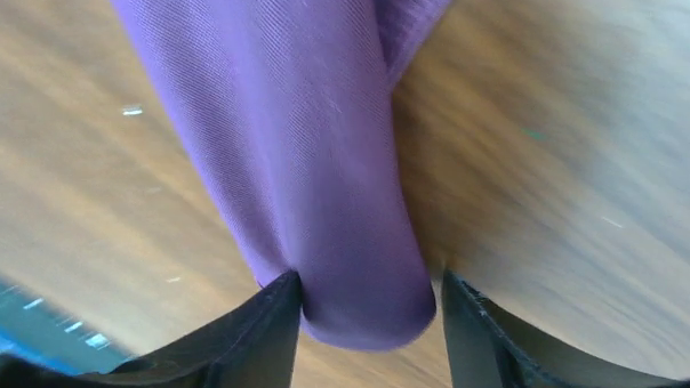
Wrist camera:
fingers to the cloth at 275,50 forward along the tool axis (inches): 0.4
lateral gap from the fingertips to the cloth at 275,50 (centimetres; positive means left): +2.0
